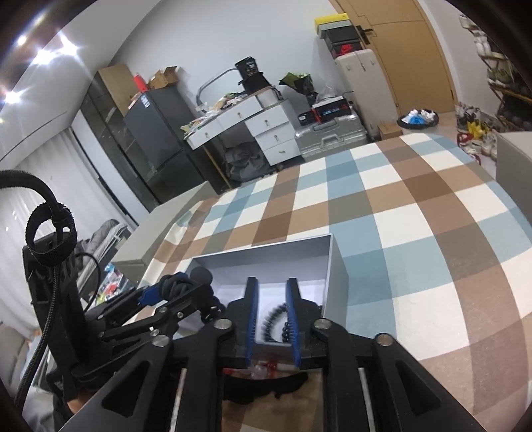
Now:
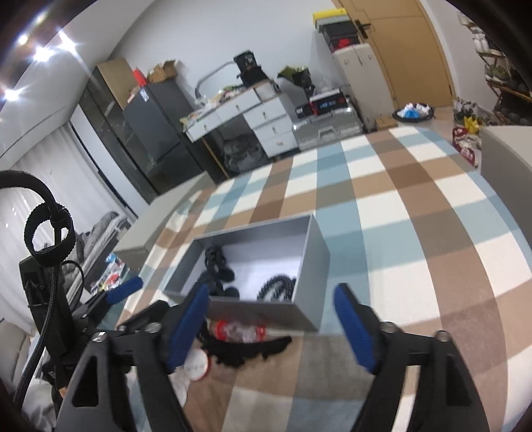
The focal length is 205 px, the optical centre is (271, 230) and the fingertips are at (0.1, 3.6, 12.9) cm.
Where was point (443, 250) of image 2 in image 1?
[470, 269]
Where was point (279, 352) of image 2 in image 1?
[293, 390]
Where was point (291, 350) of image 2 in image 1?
[307, 389]
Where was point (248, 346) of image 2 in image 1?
[259, 383]
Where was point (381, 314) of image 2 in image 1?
[409, 345]
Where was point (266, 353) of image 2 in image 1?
[279, 391]
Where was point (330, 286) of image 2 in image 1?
[350, 314]
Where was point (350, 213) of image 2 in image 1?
[368, 229]
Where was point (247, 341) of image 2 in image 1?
[257, 377]
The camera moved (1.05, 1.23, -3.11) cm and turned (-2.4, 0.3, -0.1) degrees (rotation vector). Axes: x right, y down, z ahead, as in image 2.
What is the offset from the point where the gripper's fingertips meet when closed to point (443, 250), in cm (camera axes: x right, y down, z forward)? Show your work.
In image 1: (470, 269)
Lens distortion: too large to triangulate
Depth ~ 15.4 cm
Right of the camera ~ 17.5 cm
Down from the camera ~ 1.9 cm
From the fingertips = (right, down, depth) - fingertips = (17.5, 1.9, 15.4) - (0.1, 3.6, 12.9) = (17.4, -1.7, 2.5) cm
Between the fingers? no
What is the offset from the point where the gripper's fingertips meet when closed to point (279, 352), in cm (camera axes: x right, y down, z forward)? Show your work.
In image 1: (293, 390)
Lens distortion: too large to triangulate
Depth ~ 17.0 cm
Right of the camera ~ 0.7 cm
Down from the camera ~ 11.5 cm
From the fingertips = (right, down, depth) - fingertips = (0.7, 11.5, 17.0) - (0.1, 3.6, 12.9) = (0.6, 7.9, 4.1) cm
Between the fingers? no
